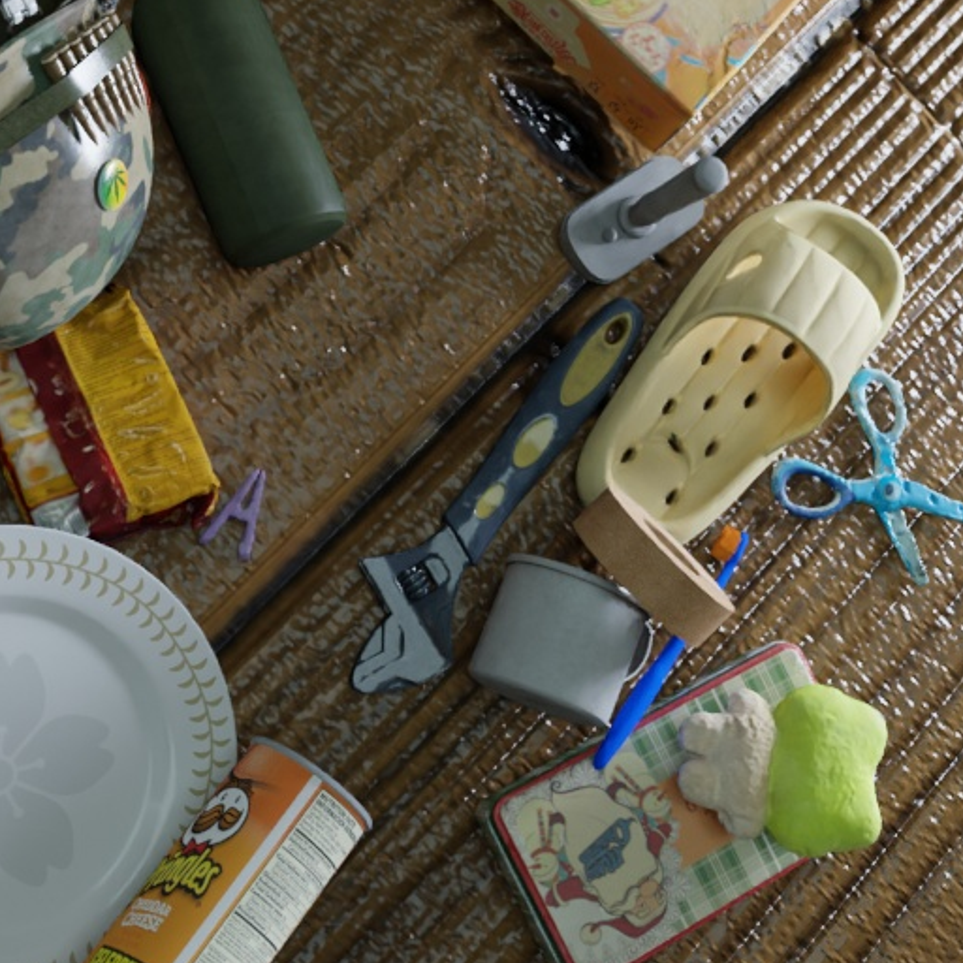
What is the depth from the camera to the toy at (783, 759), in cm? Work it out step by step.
Edges: (680, 741), (888, 741)
Actual span parallel to the image plane: about 11.0 cm
Span in the image = 888 - 680 = 208 px
Focal length: about 1730 px
Distance from the camera = focal length * actual span / span in the image = 1730 * 11.0 / 208 = 91.5 cm
